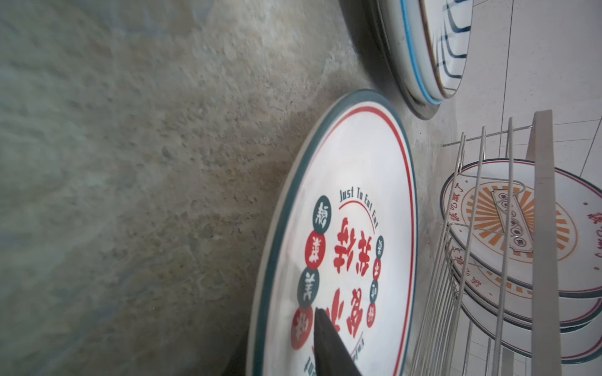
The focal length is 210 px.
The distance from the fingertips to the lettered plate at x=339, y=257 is 4.6 cm.
